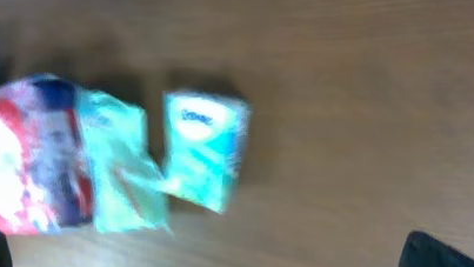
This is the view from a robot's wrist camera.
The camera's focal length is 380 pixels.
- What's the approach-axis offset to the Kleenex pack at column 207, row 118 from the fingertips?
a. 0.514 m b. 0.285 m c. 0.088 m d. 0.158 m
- d
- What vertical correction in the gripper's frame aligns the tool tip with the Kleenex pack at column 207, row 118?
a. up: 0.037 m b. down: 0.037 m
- b
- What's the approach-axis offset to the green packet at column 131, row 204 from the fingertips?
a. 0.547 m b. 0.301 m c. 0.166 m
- c
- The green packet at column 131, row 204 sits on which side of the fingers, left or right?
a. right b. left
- b
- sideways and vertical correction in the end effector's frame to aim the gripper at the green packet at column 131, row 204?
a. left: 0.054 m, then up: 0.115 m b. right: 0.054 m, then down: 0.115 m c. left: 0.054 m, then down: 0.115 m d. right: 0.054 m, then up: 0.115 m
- c
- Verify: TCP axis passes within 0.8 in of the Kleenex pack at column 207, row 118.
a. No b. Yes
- a
